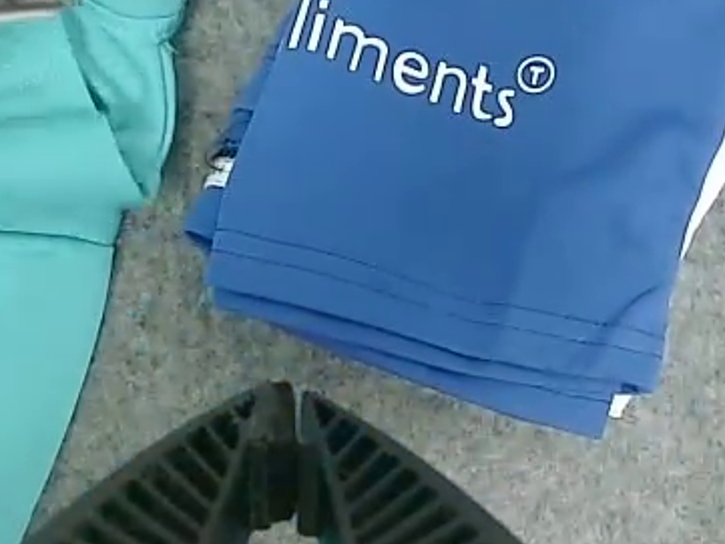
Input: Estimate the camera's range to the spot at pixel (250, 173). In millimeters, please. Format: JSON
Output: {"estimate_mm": 261}
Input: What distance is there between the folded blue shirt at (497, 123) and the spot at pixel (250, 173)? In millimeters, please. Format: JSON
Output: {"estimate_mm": 82}
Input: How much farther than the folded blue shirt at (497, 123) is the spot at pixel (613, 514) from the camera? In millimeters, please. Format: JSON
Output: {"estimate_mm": 51}
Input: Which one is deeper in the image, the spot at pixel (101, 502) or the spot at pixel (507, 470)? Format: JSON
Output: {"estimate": "spot at pixel (507, 470)"}
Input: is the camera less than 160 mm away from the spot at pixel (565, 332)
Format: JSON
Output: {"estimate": false}
